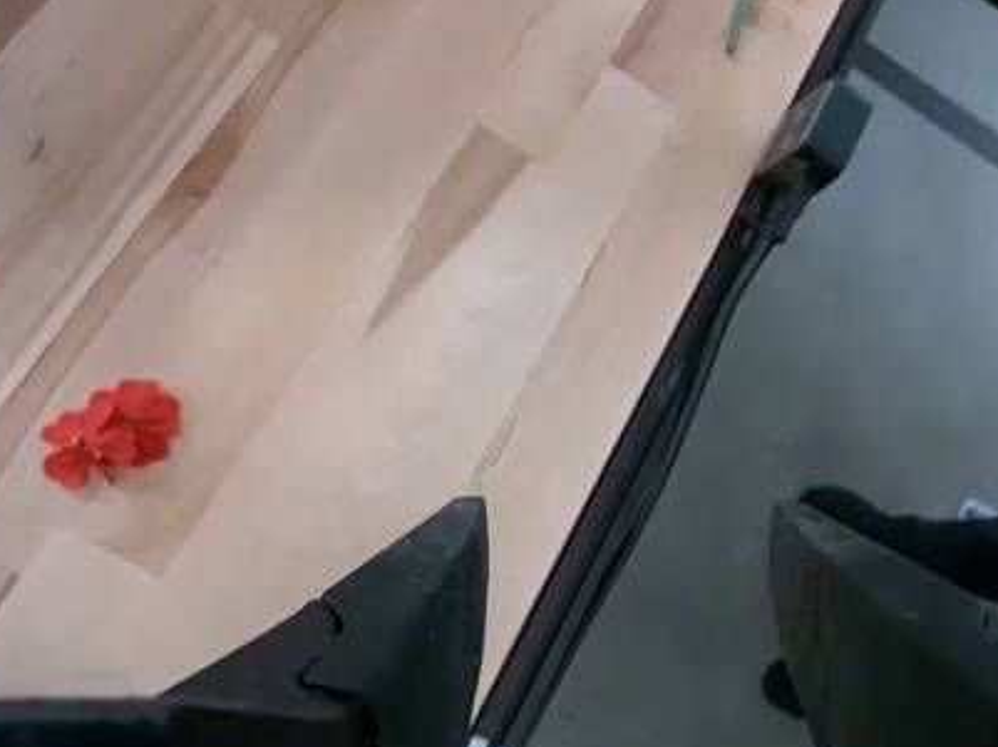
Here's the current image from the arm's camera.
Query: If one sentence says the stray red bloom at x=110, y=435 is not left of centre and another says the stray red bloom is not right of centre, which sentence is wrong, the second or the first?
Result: the first
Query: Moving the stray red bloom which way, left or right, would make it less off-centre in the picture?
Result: right
